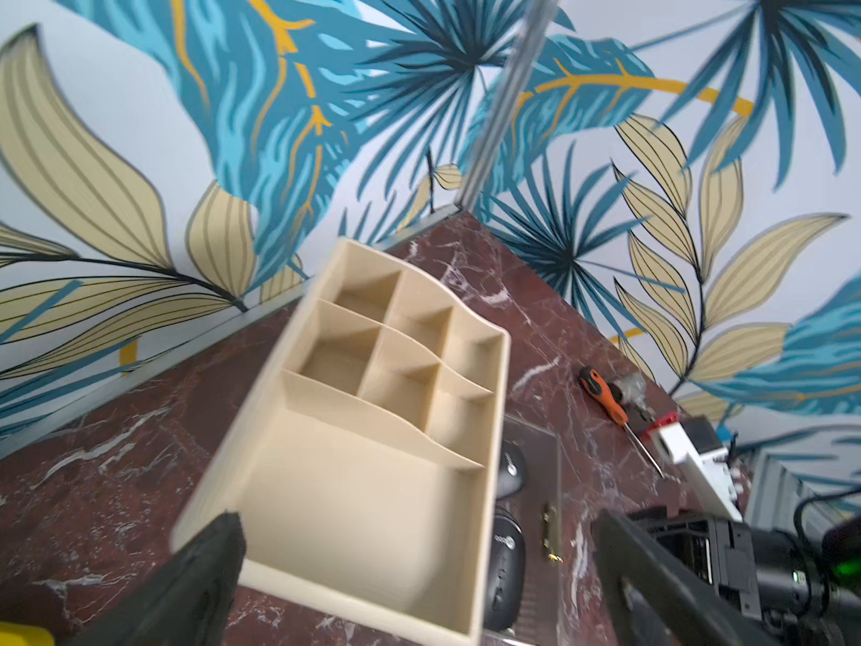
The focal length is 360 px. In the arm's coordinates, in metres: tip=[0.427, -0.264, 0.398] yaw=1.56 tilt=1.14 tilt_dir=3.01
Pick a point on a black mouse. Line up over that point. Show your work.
Black mouse: at (513, 461)
Spot straight below the gripper: (349, 575)
Gap right in the picture ~ 0.181 m
Gap up in the picture ~ 0.110 m
Picture right, in the arm's axes = (cos(yaw), sin(yaw)) = (cos(1.56), sin(1.56)) = (0.011, 1.000)
Picture up, in the arm's axes = (-sin(yaw), cos(yaw)) = (-1.000, 0.011)
Move = gap right * picture right + gap up * picture up = 0.181 * (0.011, 1.000) + 0.110 * (-1.000, 0.011) = (-0.108, 0.182) m
Goal = tip + move = (0.427, -0.264) + (-0.108, 0.182) = (0.319, -0.082) m
Length of the move = sqrt((-0.108)**2 + 0.182**2) = 0.212 m
Lined up before moving (within 0.02 m)? 0.212 >= 0.02, so no
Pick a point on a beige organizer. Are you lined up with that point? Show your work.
Beige organizer: at (359, 449)
Spot straight below the gripper: (349, 575)
Gap right in the picture ~ -0.002 m
Gap up in the picture ~ 0.066 m
Picture right, in the arm's axes = (cos(yaw), sin(yaw)) = (cos(1.56), sin(1.56)) = (0.011, 1.000)
Picture up, in the arm's axes = (-sin(yaw), cos(yaw)) = (-1.000, 0.011)
Move = gap right * picture right + gap up * picture up = -0.002 * (0.011, 1.000) + 0.066 * (-1.000, 0.011) = (-0.066, -0.001) m
Goal = tip + move = (0.427, -0.264) + (-0.066, -0.001) = (0.361, -0.265) m
Length of the move = sqrt((-0.066)**2 + (-0.001)**2) = 0.066 m
Lined up (within 0.02 m)? 0.066 >= 0.02, so no
